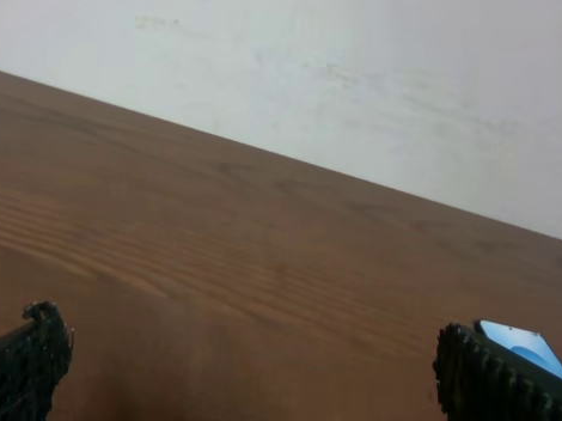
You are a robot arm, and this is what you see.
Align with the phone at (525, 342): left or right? right
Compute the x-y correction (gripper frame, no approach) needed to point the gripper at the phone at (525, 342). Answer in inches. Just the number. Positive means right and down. (10.6, 8.5)
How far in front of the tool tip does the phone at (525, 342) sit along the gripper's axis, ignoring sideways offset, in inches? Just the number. 8.4
